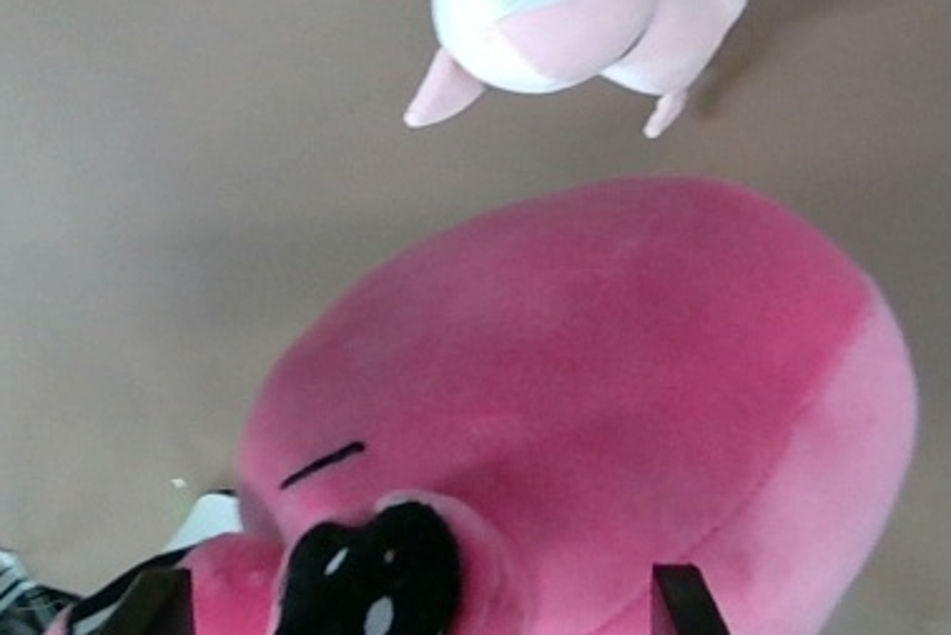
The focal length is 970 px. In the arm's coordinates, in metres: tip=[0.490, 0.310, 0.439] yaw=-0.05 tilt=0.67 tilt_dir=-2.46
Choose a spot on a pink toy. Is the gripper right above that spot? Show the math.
Pink toy: at (616, 377)
Going straight down, the gripper lands at: (421, 596)
Gap right in the image ≈ 0.015 m
Gap up in the image ≈ 0.021 m
Image right, in the arm's axes = (cos(yaw), sin(yaw)) = (cos(-0.05), sin(-0.05)) = (0.999, -0.050)
Image up, in the arm's axes = (-sin(yaw), cos(yaw)) = (0.050, 0.999)
Move = gap right × image right + gap up × image up = 0.015 × (0.999, -0.050) + 0.021 × (0.050, 0.999) = (0.016, 0.020) m
Goal = tip + move = (0.490, 0.310) + (0.016, 0.020) = (0.506, 0.330) m
Distance to move = √(0.016² + 0.020²) = 0.026 m
Lined up (within 0.02 m)? 0.026 ≥ 0.02, so no
